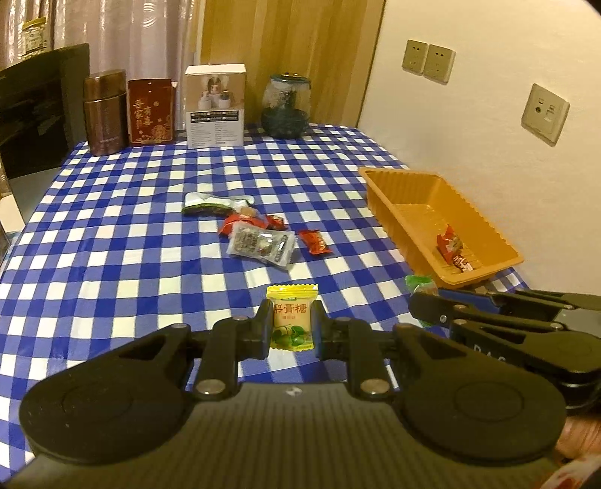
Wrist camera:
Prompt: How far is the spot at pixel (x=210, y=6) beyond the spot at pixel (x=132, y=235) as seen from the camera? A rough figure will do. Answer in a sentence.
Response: Depth-wise, the spot at pixel (x=210, y=6) exceeds the spot at pixel (x=132, y=235) by 12 cm.

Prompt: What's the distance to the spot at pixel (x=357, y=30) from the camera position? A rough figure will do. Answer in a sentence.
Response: The photo places the spot at pixel (x=357, y=30) at a depth of 64 cm.

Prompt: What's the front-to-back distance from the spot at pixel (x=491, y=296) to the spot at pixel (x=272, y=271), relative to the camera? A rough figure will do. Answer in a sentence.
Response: The front-to-back separation from the spot at pixel (x=491, y=296) back to the spot at pixel (x=272, y=271) is 20 cm.

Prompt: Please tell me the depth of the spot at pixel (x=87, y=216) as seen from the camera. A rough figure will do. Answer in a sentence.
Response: Along the camera's viewing axis, the spot at pixel (x=87, y=216) is 38 cm out.

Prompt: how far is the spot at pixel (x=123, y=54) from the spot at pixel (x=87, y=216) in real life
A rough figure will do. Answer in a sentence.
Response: The segment joining the spot at pixel (x=87, y=216) and the spot at pixel (x=123, y=54) has a length of 127 cm.

